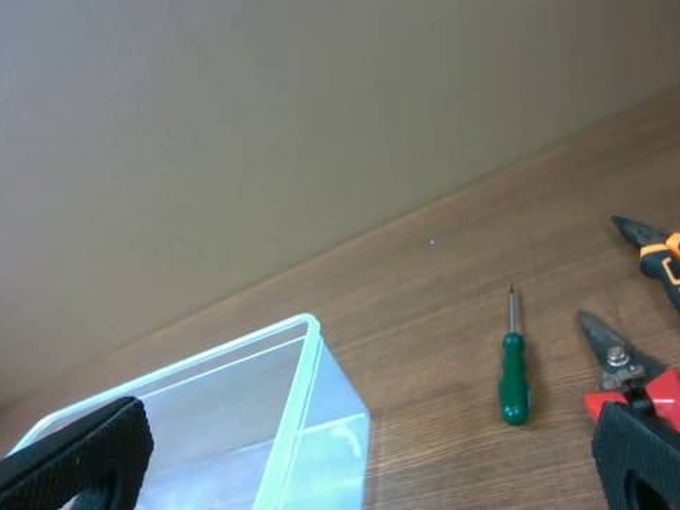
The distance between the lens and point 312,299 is 57.5 cm.
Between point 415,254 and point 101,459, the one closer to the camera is point 101,459.
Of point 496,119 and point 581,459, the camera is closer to point 581,459.
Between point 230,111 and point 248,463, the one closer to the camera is point 248,463.
